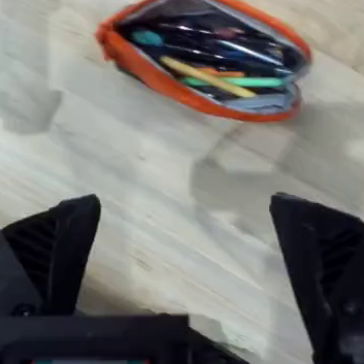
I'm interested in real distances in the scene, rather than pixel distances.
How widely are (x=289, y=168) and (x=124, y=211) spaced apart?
0.216 m

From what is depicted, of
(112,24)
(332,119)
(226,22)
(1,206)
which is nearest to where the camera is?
(112,24)

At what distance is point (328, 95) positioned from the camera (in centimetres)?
42.7

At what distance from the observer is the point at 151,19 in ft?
1.291

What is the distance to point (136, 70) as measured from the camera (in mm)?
389

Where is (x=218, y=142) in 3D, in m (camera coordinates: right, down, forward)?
(0.045, -0.048, 0.458)

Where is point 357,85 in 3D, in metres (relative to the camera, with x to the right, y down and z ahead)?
(0.196, -0.109, 0.420)

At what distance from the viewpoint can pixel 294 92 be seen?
0.395 m

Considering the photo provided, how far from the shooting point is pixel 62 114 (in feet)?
1.595

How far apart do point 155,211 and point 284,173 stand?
0.168 m

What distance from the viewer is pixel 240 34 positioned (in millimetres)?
395

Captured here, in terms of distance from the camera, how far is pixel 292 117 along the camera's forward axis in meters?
0.438

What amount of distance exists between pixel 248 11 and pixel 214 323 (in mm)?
378

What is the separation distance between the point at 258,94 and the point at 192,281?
25.3 centimetres

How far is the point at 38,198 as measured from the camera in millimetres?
513

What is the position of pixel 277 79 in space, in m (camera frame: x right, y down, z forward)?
(0.103, -0.112, 0.408)

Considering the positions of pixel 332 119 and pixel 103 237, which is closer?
pixel 332 119

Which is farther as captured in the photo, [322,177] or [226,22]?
[322,177]

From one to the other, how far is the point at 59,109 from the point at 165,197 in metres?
0.178

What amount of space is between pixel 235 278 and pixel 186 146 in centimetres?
18.1

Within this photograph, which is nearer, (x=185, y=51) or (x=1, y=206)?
(x=185, y=51)

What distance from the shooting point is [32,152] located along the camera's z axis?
503 millimetres

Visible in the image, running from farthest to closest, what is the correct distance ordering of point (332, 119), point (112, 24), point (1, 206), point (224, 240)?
point (1, 206), point (224, 240), point (332, 119), point (112, 24)
